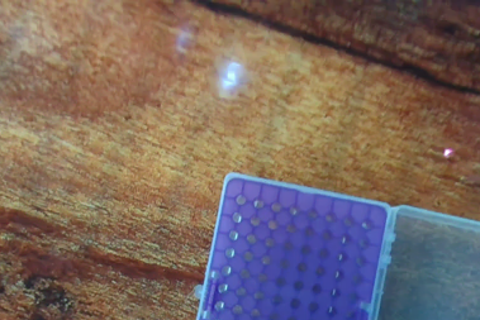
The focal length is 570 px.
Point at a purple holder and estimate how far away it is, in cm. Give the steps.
Position in the image: (289, 285)
Edge pixels: (204, 285), (369, 317)
Size in the image = √((369 − 204)² + (317 − 285)²) = 168 px
Physical size ≈ 8.1 cm
Distance from the camera = focal length × physical size ÷ size in the image = 570 × 8.1 ÷ 168 = 27.5 cm
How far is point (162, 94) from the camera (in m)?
0.332
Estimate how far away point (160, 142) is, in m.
0.330
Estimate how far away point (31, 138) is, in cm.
33.3
